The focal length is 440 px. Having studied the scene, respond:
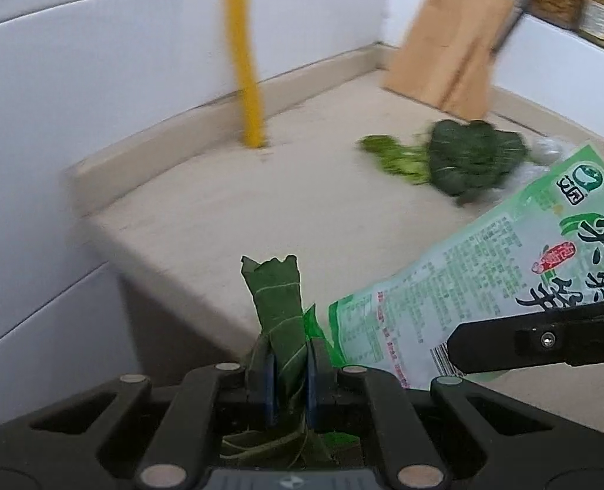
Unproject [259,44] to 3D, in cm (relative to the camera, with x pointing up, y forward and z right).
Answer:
(21.5, 43.3, -4.5)

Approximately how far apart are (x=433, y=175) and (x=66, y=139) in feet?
1.093

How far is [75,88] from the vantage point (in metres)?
0.274

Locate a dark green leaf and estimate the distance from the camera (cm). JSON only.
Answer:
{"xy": [275, 300], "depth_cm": 14.7}

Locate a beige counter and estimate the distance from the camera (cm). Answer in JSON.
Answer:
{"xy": [229, 213], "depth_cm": 35.0}

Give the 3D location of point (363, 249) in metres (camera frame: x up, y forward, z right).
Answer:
(-0.003, 0.339, 0.048)

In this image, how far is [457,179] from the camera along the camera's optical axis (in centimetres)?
40.3

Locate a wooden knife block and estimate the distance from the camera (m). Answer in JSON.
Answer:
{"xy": [451, 43], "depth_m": 0.521}

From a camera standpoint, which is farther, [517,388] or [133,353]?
[133,353]

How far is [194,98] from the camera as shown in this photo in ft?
1.284

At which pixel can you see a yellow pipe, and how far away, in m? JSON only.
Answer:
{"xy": [242, 13], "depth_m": 0.361}

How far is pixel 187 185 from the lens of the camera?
37.1 cm

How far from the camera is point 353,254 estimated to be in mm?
333

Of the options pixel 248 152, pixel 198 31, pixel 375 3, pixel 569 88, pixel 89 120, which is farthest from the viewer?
pixel 375 3

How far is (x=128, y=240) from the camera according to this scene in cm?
31.2

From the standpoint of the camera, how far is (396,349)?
182 mm

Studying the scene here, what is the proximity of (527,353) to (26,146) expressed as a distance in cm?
32.0

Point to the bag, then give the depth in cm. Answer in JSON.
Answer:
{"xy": [504, 283], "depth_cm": 16.6}

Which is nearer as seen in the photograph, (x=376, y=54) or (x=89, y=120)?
(x=89, y=120)

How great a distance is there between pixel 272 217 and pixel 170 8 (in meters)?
0.196

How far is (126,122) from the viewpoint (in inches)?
13.21

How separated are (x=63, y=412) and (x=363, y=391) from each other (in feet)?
0.211
